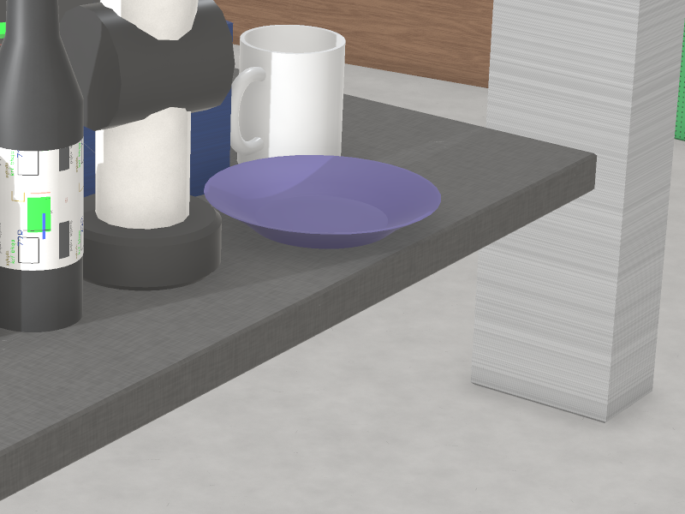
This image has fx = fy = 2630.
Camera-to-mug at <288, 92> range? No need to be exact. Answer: 184 cm.
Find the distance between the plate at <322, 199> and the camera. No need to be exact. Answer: 182 cm.
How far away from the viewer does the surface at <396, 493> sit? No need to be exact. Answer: 305 cm.
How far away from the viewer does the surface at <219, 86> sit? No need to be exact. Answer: 165 cm.
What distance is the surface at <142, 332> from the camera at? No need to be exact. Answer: 159 cm.
